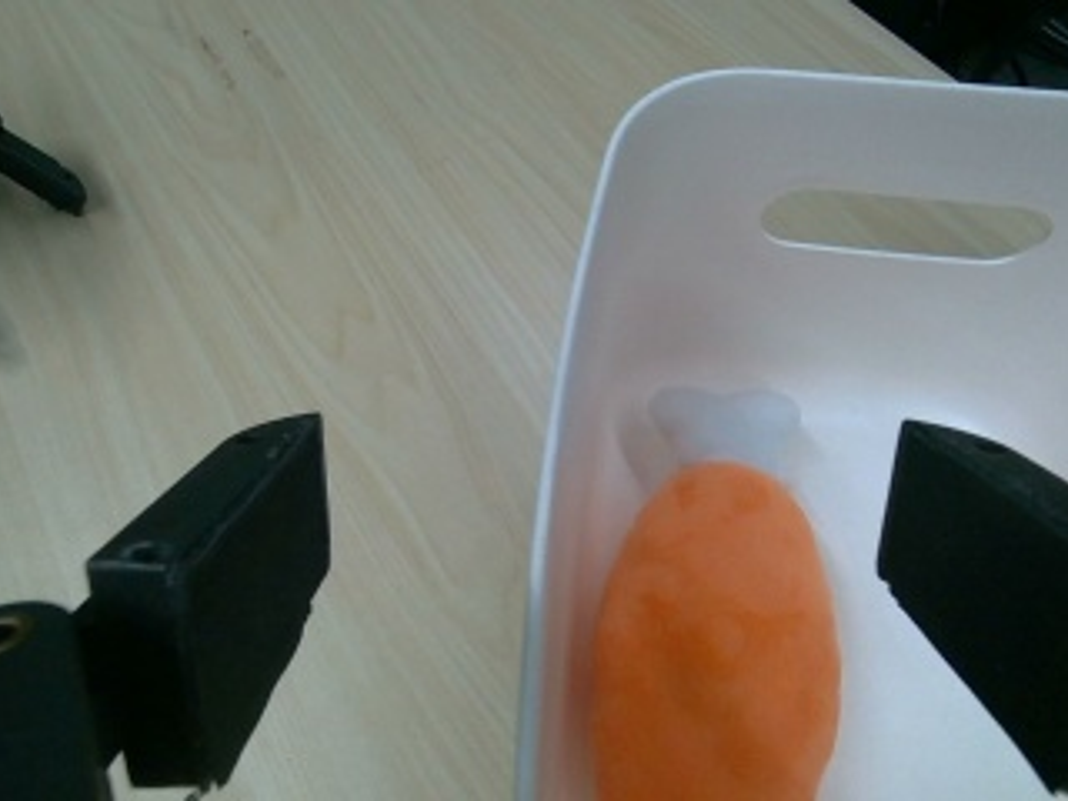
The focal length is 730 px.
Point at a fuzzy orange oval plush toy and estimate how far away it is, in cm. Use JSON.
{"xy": [722, 642], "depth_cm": 23.0}
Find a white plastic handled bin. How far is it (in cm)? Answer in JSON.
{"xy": [896, 128], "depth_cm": 18.8}
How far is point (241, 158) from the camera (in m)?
0.372
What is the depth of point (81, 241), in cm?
34.7
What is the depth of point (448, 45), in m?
0.411
